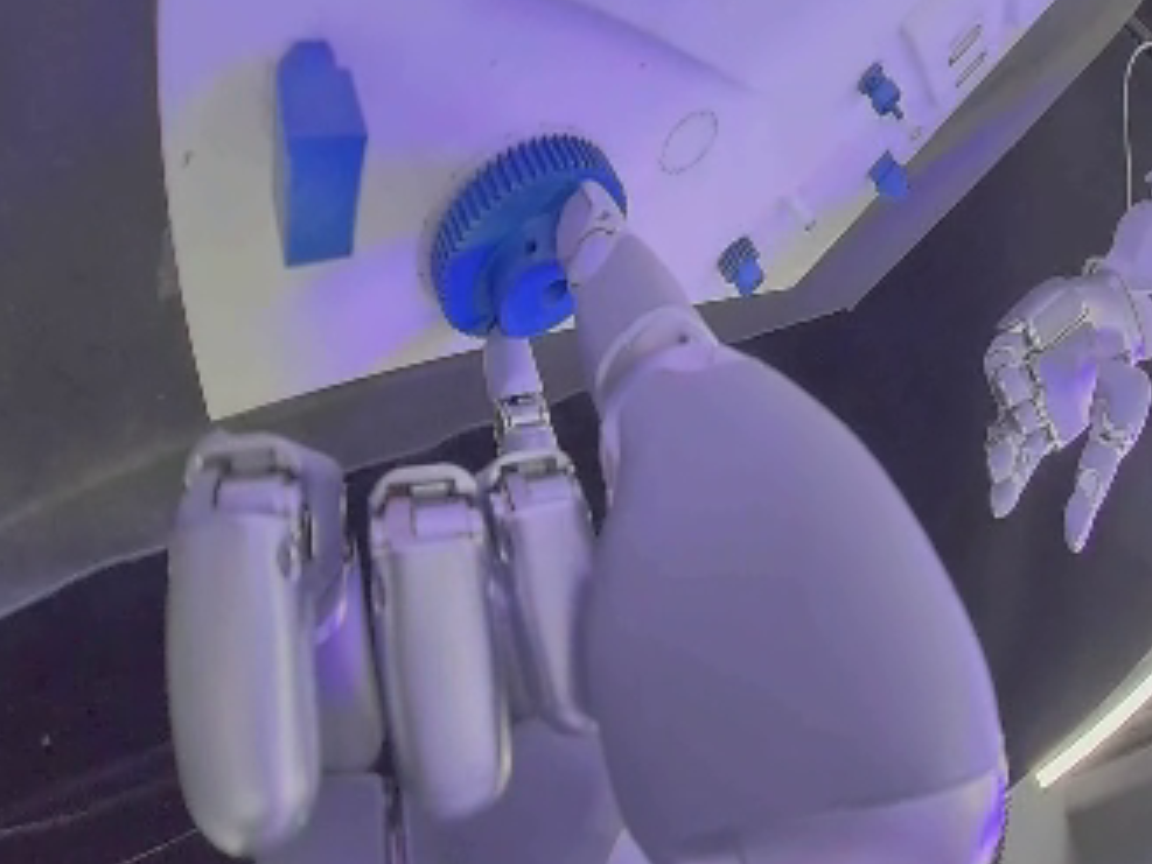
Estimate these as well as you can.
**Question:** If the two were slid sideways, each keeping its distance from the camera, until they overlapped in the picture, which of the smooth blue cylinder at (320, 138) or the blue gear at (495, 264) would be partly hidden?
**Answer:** The blue gear.

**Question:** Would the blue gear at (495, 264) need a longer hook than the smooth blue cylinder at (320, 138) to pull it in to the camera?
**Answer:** Yes.

